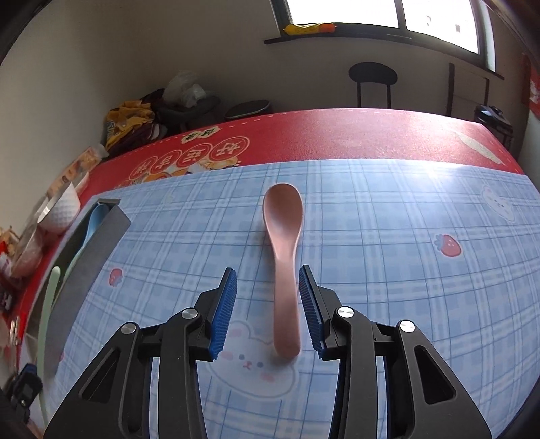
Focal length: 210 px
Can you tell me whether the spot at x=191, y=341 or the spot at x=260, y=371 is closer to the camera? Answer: the spot at x=191, y=341
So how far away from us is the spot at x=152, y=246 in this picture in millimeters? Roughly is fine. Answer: 214 mm
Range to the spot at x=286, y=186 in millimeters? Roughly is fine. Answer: 191 mm
